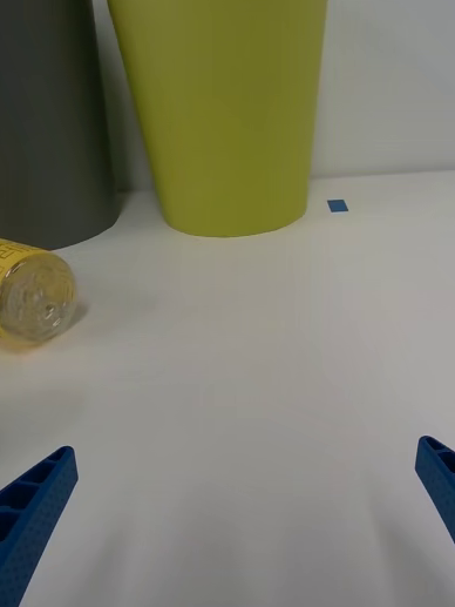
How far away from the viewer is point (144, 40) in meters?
0.372

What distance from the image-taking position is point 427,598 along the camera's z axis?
0.159m

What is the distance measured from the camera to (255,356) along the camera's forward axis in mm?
289

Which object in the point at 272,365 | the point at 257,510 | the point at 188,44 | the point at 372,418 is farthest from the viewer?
the point at 188,44

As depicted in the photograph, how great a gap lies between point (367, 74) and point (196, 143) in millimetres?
258

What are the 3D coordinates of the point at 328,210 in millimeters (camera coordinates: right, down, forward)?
(109, -99, 494)

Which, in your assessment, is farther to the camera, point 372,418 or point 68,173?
point 68,173

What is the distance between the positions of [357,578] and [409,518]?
3.6 centimetres

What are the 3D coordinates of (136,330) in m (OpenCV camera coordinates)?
(-0.063, 0.019, 0.325)

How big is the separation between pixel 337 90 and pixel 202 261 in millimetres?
289

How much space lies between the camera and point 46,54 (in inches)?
14.95

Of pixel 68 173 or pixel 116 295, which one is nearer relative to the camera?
pixel 116 295

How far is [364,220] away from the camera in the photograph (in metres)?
0.465

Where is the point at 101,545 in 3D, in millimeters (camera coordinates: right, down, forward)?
(-52, 101, 188)

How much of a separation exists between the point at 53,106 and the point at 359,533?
1.298 ft

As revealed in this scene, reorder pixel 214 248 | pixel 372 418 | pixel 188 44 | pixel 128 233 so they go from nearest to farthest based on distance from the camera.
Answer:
pixel 372 418 → pixel 188 44 → pixel 214 248 → pixel 128 233

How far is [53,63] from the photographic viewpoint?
15.22 inches

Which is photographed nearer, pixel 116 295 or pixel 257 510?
pixel 257 510

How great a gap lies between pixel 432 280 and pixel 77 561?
304mm

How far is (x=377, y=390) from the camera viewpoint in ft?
0.833

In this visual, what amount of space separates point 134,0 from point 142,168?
0.769ft

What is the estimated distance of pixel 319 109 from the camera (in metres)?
0.551

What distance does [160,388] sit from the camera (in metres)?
0.271
